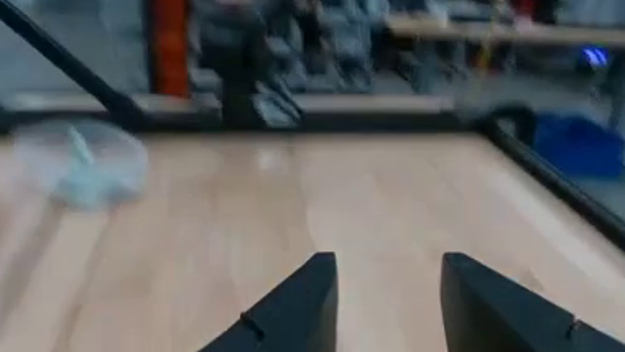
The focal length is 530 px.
* **depth offset the point at 323,91 relative to the point at 306,240:** 1.82 metres
* **depth of the point at 362,18:** 2.26 metres
* **farther from viewpoint the point at 550,115 vs the point at 377,319:** the point at 550,115
* **the point at 446,114 depth value:** 0.82 metres
* **the point at 486,81 distance from viewpoint:** 4.00 metres
* **point-to-point distance the point at 486,81–the point at 306,240:** 3.82 metres
